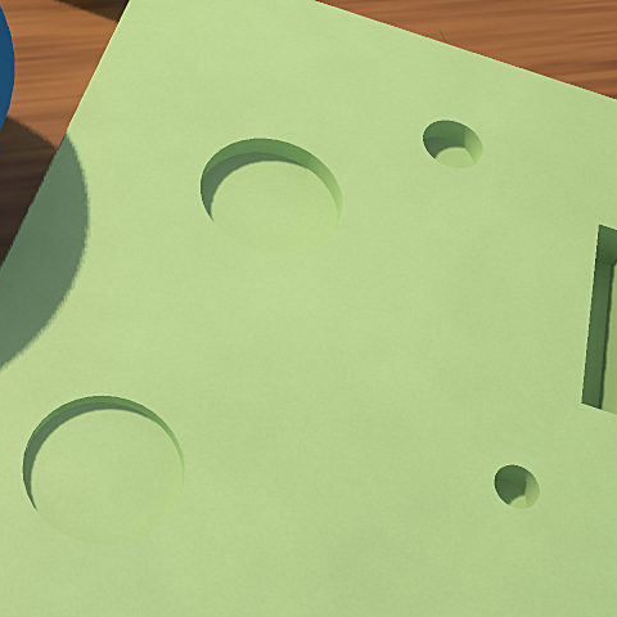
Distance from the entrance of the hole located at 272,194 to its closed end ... 0.006 m
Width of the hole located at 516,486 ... 0.010 m
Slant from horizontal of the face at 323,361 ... 0°
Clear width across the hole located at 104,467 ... 0.033 m
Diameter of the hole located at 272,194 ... 0.036 m
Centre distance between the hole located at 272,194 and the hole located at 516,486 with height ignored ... 0.090 m
